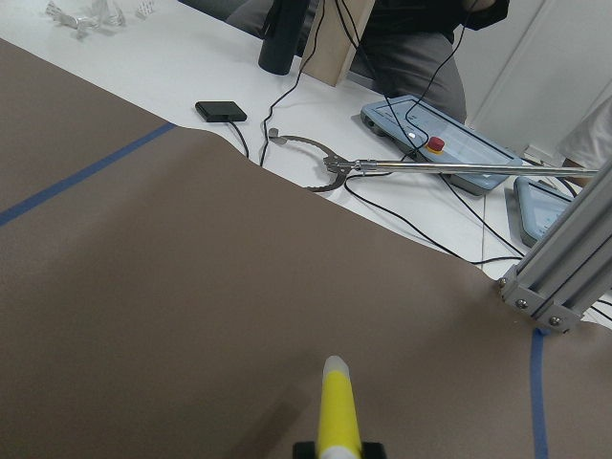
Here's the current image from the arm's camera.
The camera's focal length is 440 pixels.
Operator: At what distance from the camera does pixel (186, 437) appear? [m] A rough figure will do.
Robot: 0.24 metres
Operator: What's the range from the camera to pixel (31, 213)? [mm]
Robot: 316 millimetres
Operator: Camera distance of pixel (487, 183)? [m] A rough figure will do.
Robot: 0.80 metres
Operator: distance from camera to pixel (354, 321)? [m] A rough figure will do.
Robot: 0.34 metres
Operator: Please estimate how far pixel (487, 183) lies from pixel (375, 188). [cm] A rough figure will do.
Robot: 23 centimetres
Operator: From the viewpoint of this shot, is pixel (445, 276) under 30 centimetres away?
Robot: No
